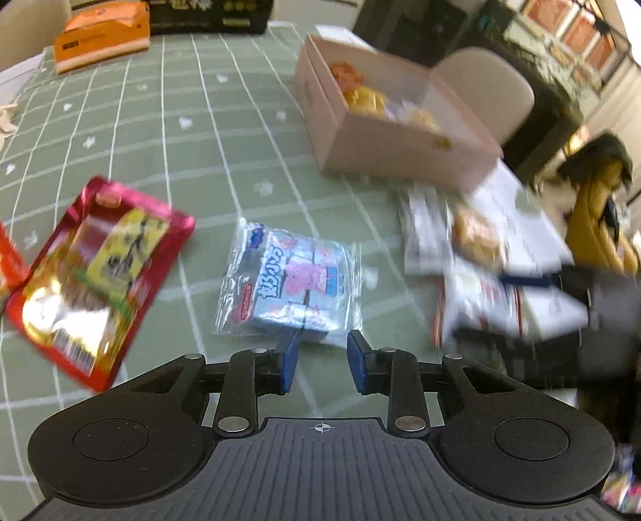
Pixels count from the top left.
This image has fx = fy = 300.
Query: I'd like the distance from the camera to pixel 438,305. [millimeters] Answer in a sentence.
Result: Along the camera's viewing axis, pixel 438,305 is 219 millimeters out.
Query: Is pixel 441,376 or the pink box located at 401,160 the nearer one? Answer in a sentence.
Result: Comparing pixel 441,376 and the pink box located at 401,160, the smaller distance from the camera belongs to pixel 441,376.
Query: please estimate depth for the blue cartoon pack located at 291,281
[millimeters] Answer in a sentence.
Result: The blue cartoon pack located at 291,281 lies at roughly 167 millimeters from the camera.
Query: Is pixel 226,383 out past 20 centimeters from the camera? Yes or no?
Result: No
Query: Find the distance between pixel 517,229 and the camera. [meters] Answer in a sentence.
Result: Pixel 517,229 has a depth from the camera of 0.320 meters.
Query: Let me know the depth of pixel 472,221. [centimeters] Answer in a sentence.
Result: Relative to the camera, pixel 472,221 sits at a depth of 26.1 centimeters.
